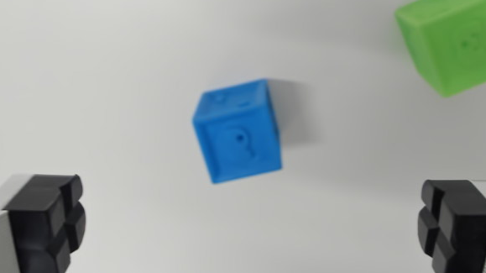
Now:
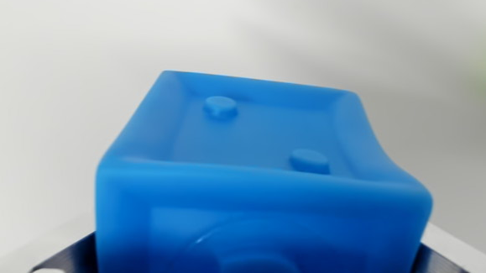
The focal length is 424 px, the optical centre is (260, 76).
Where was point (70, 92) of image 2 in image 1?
[153, 159]
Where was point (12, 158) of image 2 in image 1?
[134, 208]
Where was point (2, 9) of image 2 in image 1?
[99, 126]
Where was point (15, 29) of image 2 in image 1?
[109, 134]
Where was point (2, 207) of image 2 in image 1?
[140, 239]
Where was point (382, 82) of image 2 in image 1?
[339, 87]
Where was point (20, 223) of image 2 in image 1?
[153, 245]
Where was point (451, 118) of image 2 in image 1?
[394, 93]
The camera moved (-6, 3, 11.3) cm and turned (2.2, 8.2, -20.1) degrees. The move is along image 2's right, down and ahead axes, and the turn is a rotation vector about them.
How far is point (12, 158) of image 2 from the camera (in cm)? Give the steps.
In image 1: (134, 208)
Lens distortion: small
With the camera's turn undone = (134, 208) rotated by (-2.2, -8.2, 20.1) degrees = (19, 168)
Shift in y = 168 - 158 = 10 px
Pixels from centre = 168 - 76 = 92 px
Depth = (focal length × move down - pixels from centre × move ahead) / shift = (424 × 3 - 92 × 11.3) / 10 = (1272 - 1039.6) / 10 = 232.4 / 10 = 23.2 cm
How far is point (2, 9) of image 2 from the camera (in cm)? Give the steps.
In image 1: (99, 126)
Lens distortion: small
With the camera's turn undone = (99, 126) rotated by (-2.2, -8.2, 20.1) degrees = (15, 72)
Shift in y = 72 - 9 = 63 px
Pixels from centre = 72 - 76 = -4 px
Depth = (focal length × move down - pixels from centre × move ahead) / shift = (424 × 3 - (-4) × 11.3) / 63 = (1272 - (-45.2)) / 63 = 1317.2 / 63 = 20.9 cm
